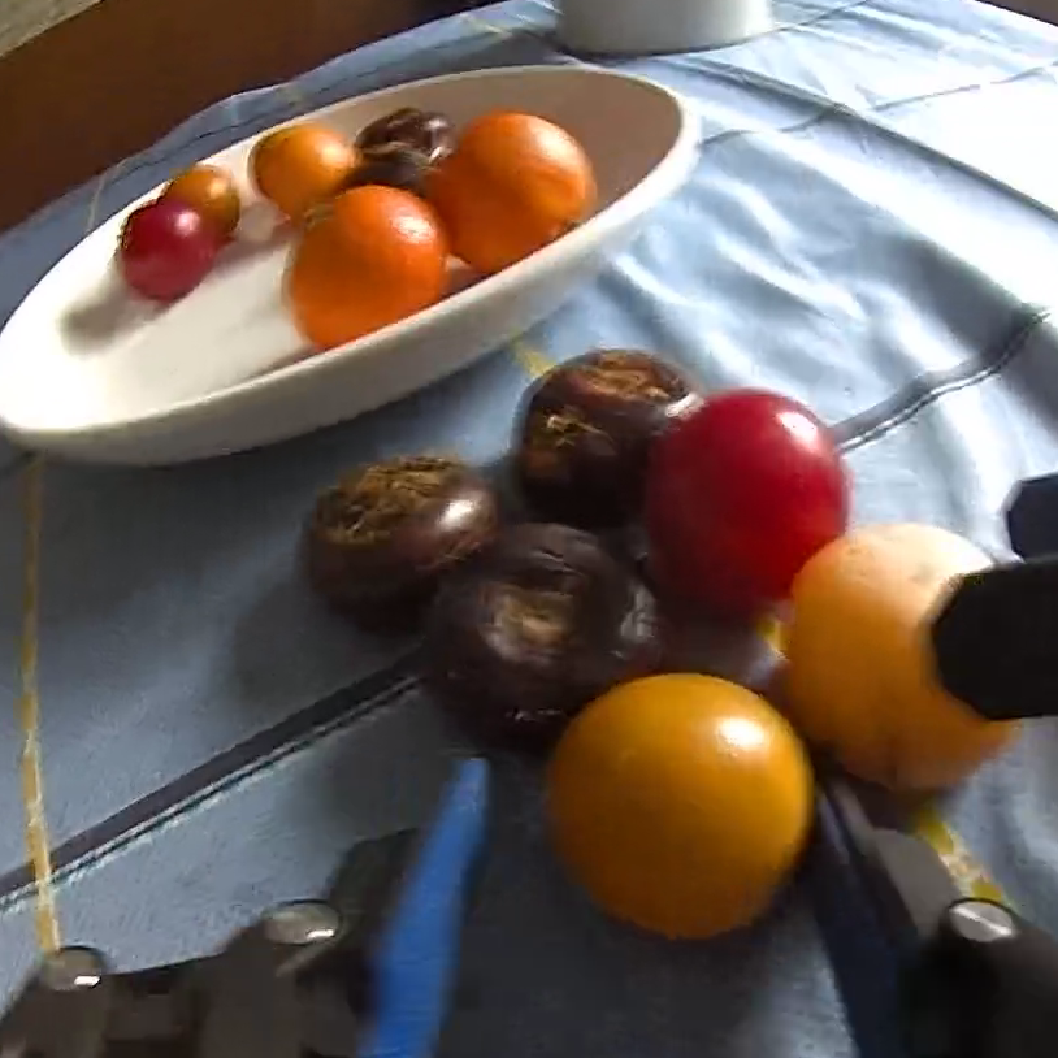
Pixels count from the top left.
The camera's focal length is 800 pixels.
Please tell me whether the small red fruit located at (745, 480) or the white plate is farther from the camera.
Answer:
The white plate, by depth.
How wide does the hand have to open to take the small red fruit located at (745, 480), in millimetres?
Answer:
Maybe 34 mm.
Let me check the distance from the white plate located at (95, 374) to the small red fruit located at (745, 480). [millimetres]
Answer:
Roughly 227 mm.
